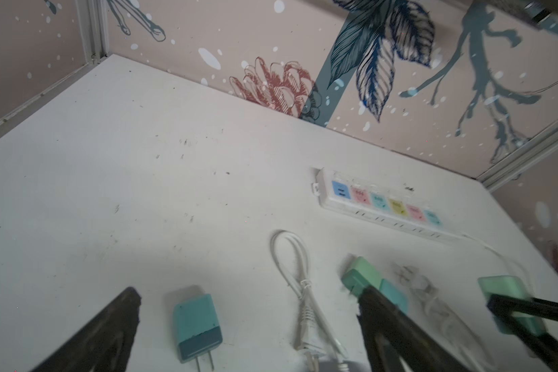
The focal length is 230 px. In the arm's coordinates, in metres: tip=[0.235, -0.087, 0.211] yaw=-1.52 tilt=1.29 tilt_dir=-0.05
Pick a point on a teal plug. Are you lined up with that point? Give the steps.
Teal plug: at (196, 323)
Spot straight below the gripper: (176, 371)
Gap right in the picture ≈ 0.008 m
Gap up in the picture ≈ 0.032 m
Picture right, in the arm's axes = (cos(yaw), sin(yaw)) = (cos(-1.52), sin(-1.52)) = (0.051, -0.999)
Picture up, in the arm's axes = (-sin(yaw), cos(yaw)) = (0.999, 0.051)
Move = gap right × picture right + gap up × picture up = 0.008 × (0.051, -0.999) + 0.032 × (0.999, 0.051) = (0.032, -0.006) m
Goal = tip + move = (0.235, -0.087) + (0.032, -0.006) = (0.267, -0.093) m
Length of the move = √(0.032² + (-0.006)²) = 0.033 m
Lined up (within 0.02 m)? 0.033 ≥ 0.02, so no
